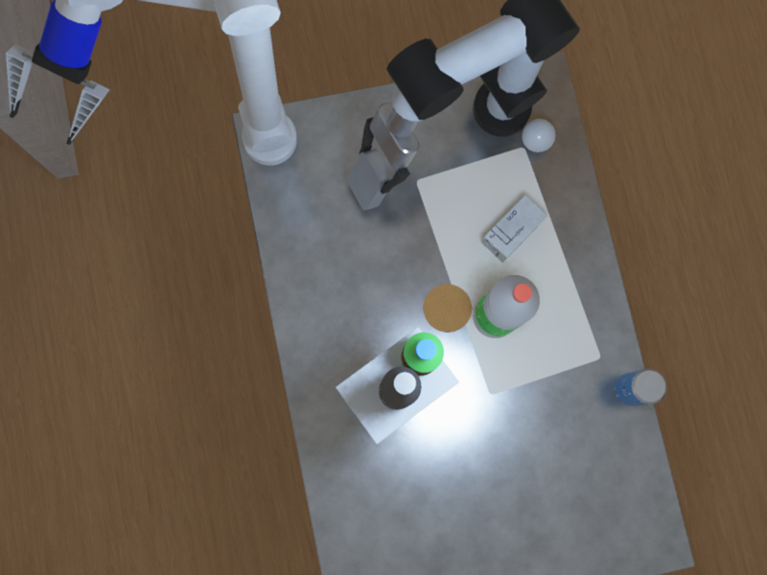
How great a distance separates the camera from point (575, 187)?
1.909m

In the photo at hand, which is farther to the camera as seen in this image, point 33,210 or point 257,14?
point 33,210

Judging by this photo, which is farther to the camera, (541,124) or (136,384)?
(136,384)

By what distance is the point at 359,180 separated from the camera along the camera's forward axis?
71.88 inches

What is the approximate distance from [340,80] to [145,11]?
0.650 meters

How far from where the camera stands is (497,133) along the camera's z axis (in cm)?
190.2

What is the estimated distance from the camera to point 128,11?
2.917m

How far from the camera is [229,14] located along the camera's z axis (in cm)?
123.8

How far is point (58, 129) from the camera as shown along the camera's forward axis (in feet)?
8.849

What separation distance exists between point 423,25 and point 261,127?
1364 mm

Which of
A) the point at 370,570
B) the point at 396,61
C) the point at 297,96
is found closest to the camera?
the point at 396,61

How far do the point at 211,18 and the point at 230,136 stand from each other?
389 millimetres

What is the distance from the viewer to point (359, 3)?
115.98 inches

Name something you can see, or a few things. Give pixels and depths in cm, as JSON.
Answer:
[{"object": "can", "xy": [640, 387], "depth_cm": 172.6}, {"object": "box", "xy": [513, 228], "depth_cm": 183.4}]

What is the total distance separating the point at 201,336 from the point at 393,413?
1.374m

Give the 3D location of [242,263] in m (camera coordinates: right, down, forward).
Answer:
(-0.424, -0.073, 2.803)

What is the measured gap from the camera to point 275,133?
175.3cm

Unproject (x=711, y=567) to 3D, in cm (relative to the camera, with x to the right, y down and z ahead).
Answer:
(95.2, 81.3, 270.7)
